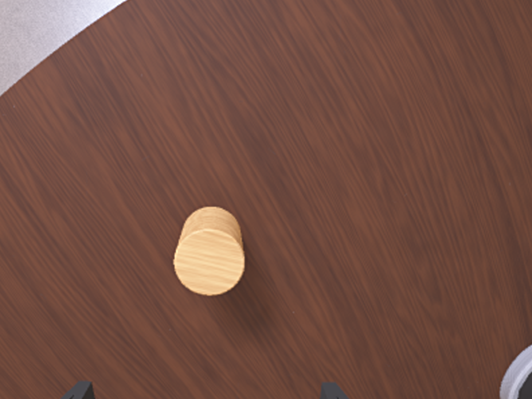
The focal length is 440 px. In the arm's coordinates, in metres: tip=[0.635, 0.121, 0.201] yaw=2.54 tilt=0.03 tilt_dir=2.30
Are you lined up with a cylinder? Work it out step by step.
Cylinder: pixel (210, 251)
Going straight down, the gripper lands at: (213, 253)
Offset right in the image ≈ -0.001 m
Offset up in the image ≈ 0.000 m
Image right, in the arm's axes = (cos(yaw), sin(yaw)) = (cos(2.54), sin(2.54)) = (-0.824, 0.566)
Image up, in the arm's axes = (-sin(yaw), cos(yaw)) = (-0.566, -0.824)
Move = offset right · image right + offset up · image up = -0.001 · (-0.824, 0.566) + 0.000 · (-0.566, -0.824) = (0.001, -0.001) m
New position = tip + move = (0.635, 0.121) + (0.001, -0.001) = (0.636, 0.120) m
Length of the move = √(0.001² + (-0.001)²) = 0.001 m
Lined up (within 0.02 m)? 0.001 < 0.02, so yes
